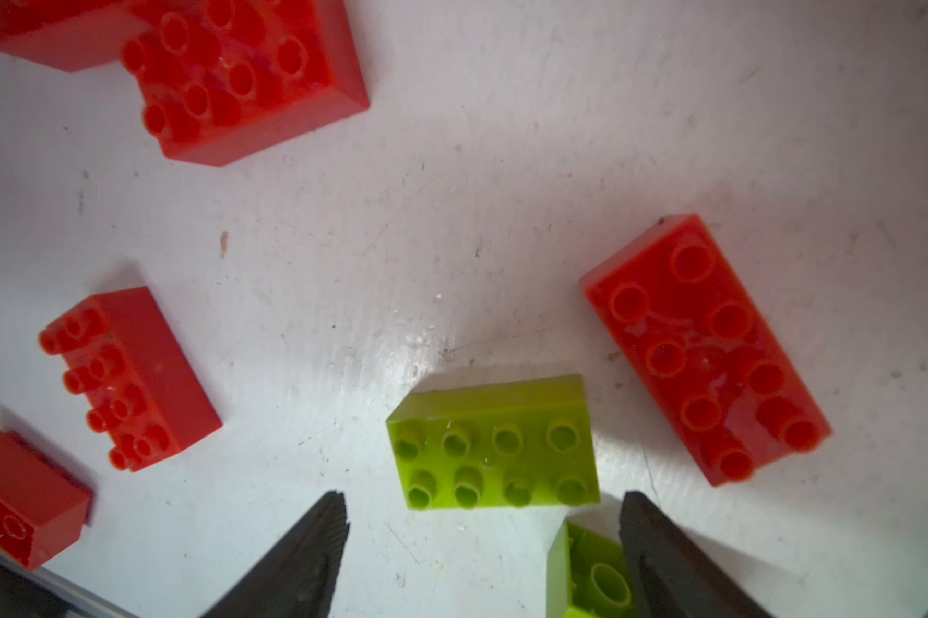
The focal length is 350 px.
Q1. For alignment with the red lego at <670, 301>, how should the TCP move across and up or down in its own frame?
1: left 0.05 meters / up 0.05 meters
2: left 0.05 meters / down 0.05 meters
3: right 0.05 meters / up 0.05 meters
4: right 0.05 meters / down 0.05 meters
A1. 3

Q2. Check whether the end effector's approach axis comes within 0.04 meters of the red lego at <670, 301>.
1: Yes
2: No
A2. 2

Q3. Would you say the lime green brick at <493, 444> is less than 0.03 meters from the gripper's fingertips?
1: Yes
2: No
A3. 1

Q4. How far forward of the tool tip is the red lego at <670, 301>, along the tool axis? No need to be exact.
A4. 0.02 meters

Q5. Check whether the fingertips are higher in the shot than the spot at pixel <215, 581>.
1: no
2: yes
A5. 2

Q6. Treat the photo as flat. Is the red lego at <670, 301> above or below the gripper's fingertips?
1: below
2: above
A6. 2

